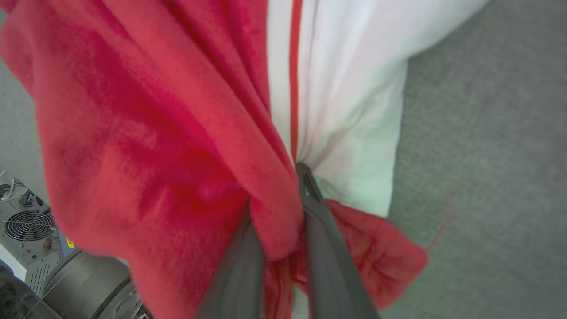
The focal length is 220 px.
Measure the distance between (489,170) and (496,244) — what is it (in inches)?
1.33

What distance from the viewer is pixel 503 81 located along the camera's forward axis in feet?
0.220

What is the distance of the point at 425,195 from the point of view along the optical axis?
0.284 ft

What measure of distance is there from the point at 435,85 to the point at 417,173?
0.034m

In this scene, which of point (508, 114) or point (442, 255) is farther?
point (442, 255)

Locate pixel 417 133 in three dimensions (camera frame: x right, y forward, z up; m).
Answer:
(0.052, 0.081, 0.009)

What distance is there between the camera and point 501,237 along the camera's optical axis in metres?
0.082

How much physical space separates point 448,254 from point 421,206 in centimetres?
2.6

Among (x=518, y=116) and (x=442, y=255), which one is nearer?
(x=518, y=116)

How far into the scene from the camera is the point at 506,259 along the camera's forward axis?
84mm

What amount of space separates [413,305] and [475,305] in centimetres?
2.8

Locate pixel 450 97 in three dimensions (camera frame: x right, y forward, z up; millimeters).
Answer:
(59, 74, 21)

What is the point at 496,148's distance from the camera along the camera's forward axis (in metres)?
0.073

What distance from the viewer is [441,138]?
79mm

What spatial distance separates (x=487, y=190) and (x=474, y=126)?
2.6 cm

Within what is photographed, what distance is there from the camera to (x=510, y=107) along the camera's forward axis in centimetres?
6.9

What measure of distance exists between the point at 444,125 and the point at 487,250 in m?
0.057

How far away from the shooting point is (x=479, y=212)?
0.081m

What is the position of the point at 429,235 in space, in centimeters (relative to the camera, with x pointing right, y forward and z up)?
(6.4, 9.1, -3.4)

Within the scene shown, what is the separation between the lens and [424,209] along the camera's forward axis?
0.088 metres
